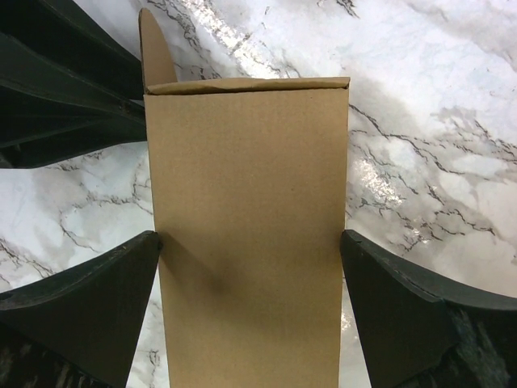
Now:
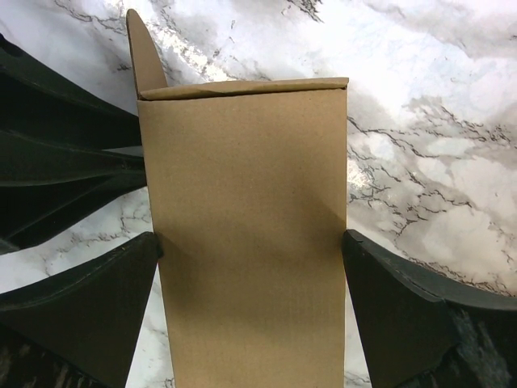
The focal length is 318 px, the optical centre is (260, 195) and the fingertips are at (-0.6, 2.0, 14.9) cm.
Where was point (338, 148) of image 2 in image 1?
[338, 147]
